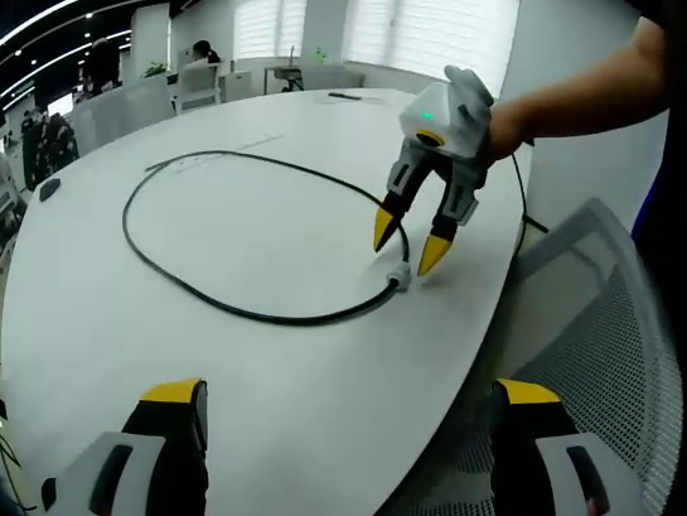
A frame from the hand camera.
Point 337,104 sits 1041 mm from the camera.
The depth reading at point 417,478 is 155 mm.
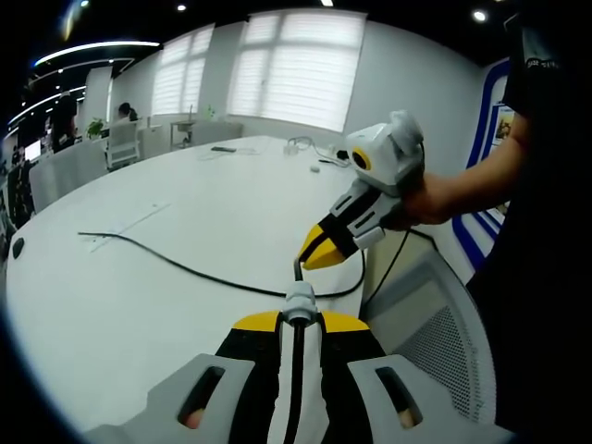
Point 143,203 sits 479 mm from the camera.
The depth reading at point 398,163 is 169 mm.
